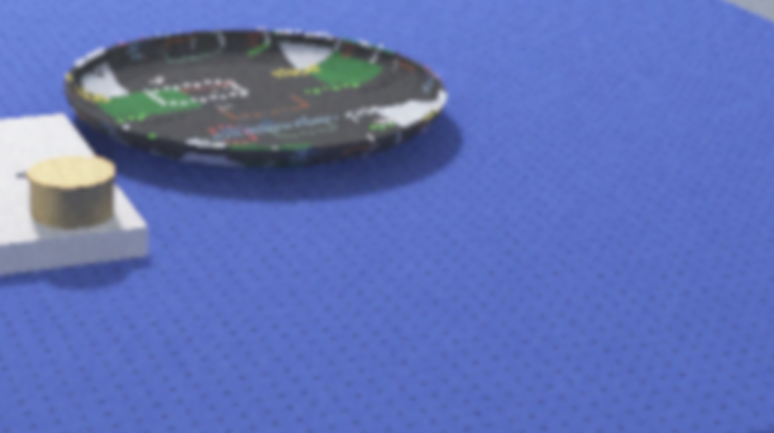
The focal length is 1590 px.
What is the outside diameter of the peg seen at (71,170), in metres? 0.050 meters
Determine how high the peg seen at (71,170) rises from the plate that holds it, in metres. 0.027 meters
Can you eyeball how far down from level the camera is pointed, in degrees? 23 degrees
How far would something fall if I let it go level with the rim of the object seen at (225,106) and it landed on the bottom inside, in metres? 0.021 meters
